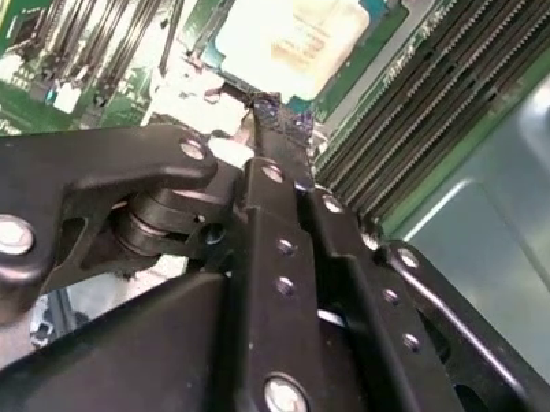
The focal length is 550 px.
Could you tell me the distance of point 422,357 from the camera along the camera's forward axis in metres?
0.086

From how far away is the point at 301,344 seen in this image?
0.241ft

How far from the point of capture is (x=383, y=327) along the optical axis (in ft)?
0.287

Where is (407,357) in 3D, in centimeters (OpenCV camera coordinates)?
(1.9, 2.2, 8.3)

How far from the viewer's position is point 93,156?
0.092 meters

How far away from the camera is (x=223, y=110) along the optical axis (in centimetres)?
20.4

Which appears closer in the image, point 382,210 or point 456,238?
point 456,238

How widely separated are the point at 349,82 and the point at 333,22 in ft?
0.088

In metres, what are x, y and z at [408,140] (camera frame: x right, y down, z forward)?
(0.052, -0.026, 0.219)

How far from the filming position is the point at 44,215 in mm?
74

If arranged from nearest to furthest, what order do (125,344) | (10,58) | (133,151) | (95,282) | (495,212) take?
1. (125,344)
2. (133,151)
3. (10,58)
4. (495,212)
5. (95,282)

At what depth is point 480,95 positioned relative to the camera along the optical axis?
8.17 inches

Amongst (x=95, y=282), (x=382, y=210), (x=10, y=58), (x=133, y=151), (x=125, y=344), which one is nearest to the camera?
(x=125, y=344)

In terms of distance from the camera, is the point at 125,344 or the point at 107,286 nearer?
the point at 125,344

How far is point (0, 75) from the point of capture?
0.200 m

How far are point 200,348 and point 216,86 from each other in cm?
14.3

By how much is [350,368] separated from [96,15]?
15.4 centimetres

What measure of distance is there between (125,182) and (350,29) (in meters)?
0.120

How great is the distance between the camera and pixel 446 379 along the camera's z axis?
0.276 ft

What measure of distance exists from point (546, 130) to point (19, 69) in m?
0.196

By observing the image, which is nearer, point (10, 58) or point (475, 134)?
point (10, 58)

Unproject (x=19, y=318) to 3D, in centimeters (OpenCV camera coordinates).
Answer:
(-3.4, 1.5, 7.1)

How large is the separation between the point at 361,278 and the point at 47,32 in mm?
149
